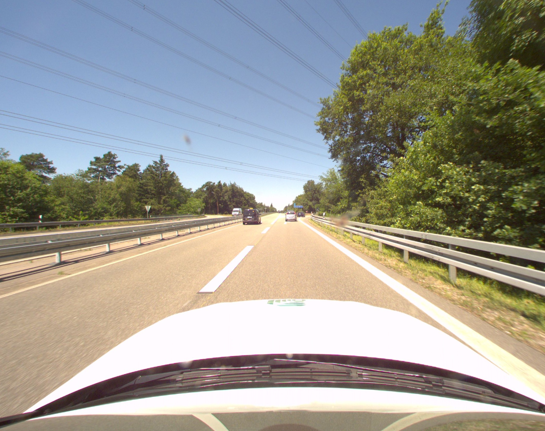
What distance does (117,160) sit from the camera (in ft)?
228

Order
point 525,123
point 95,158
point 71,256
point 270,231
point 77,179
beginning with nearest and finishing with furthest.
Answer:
1. point 525,123
2. point 71,256
3. point 270,231
4. point 77,179
5. point 95,158

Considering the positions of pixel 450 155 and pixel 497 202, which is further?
pixel 450 155

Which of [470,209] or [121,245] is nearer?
[470,209]

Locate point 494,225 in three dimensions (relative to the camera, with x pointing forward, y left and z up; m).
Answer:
(5.36, -5.25, -0.22)

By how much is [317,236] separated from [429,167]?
6.84 meters

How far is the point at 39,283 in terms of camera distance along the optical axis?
5.64 meters

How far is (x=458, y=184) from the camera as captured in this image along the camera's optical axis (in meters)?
6.37

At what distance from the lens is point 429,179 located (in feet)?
24.6

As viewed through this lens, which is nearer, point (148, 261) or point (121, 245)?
point (148, 261)

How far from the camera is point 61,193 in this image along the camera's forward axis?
163ft

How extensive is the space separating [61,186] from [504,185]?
62.9 meters

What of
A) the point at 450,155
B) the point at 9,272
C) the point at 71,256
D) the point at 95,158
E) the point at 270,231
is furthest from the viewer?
the point at 95,158

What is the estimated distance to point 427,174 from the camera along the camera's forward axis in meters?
8.39

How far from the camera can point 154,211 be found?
67714mm

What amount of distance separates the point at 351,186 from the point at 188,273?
18.0 meters

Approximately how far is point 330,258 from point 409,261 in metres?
2.70

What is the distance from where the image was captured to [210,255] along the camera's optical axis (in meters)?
8.51

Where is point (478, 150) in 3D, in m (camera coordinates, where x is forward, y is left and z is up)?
(7.13, -6.51, 2.02)

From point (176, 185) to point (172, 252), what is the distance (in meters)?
64.6

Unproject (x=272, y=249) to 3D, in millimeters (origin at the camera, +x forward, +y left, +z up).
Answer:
(9408, -18, -1329)

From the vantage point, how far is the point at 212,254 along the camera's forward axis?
8774 millimetres

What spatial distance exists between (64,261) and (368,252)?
992 cm
